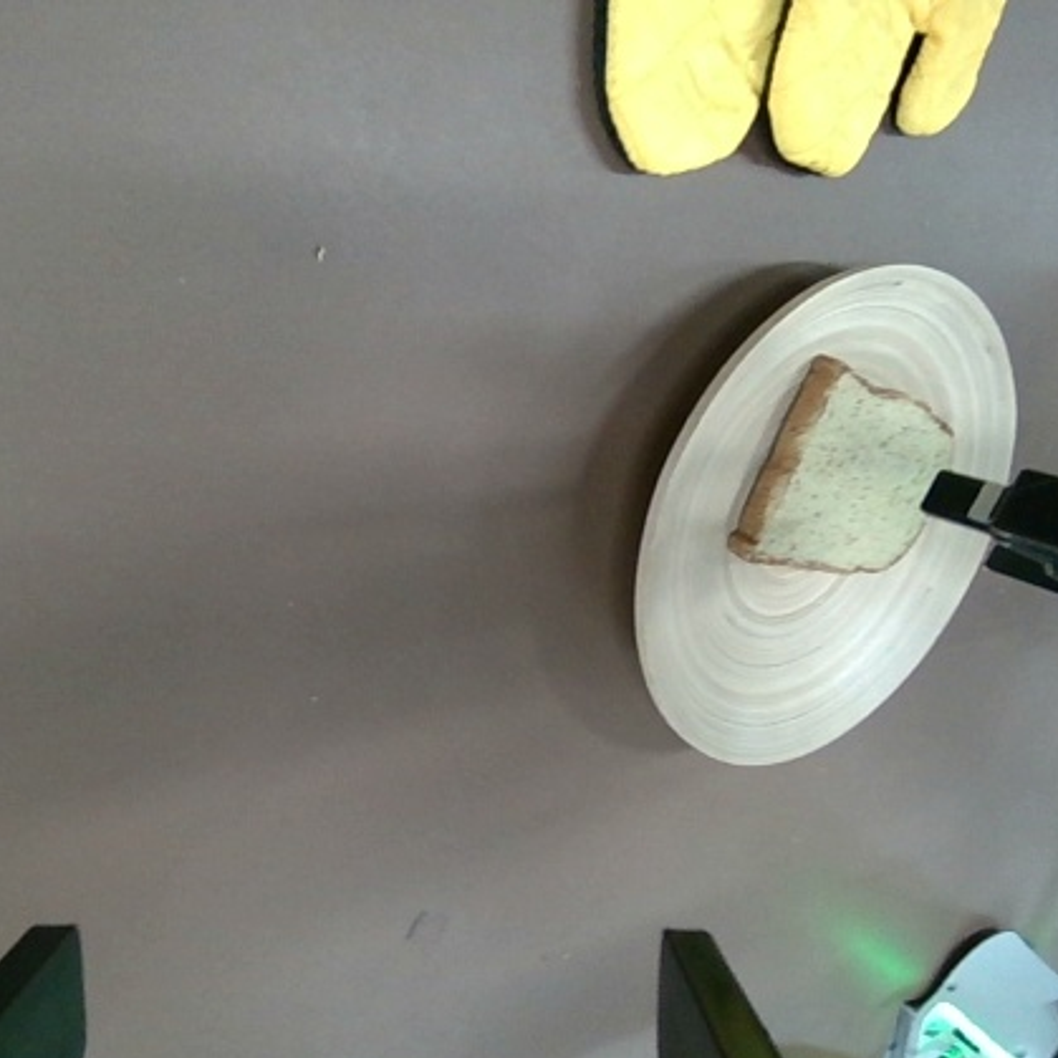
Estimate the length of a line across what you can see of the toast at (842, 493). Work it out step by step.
Physical span ≈ 10.9 cm
Edges: (807, 568), (893, 390)
Apparent span = √((893 - 807)² + (568 - 390)²) = 198 px
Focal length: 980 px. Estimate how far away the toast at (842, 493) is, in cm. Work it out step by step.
Depth = focal length × physical span / apparent span = 980 × 10.9 / 198 = 53.9 cm
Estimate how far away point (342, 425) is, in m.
0.434
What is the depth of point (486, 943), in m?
0.616
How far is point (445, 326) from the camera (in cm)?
44.0
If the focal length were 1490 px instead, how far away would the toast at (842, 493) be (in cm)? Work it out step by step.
Depth = focal length × physical span / apparent span = 1490 × 10.9 / 198 = 82.0 cm
